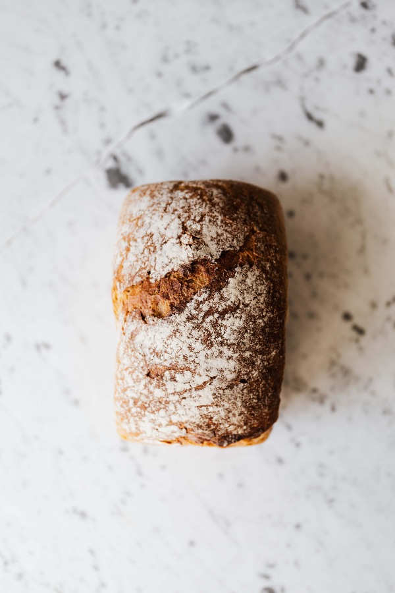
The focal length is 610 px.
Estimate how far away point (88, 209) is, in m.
0.585
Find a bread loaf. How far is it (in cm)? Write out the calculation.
Position in the image: (199, 313)
Opposite edges: (195, 443), (203, 182)
Size in pixels = sqrt((203 - 195)^2 + (443 - 182)^2) = 261 px
Physical size ≈ 19.5 cm
Distance from the camera = focal length * physical size / size in pixels = 610 * 19.5 / 261 = 45.6 cm
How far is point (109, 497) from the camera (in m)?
0.585
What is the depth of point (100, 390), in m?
0.585
